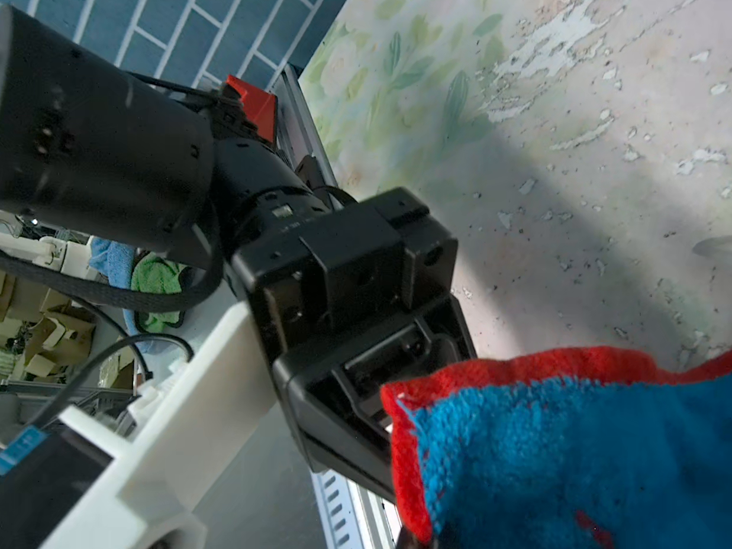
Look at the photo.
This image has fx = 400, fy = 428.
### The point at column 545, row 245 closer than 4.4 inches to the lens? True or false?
false

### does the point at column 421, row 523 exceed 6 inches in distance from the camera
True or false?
false

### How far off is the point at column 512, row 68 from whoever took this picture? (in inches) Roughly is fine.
It's roughly 12 inches from the lens.

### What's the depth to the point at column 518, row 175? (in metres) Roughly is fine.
Somewhere near 0.27 metres.

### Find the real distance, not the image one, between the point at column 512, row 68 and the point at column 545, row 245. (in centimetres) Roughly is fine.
Estimated: 14 centimetres.

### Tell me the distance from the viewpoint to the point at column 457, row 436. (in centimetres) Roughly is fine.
Roughly 9 centimetres.

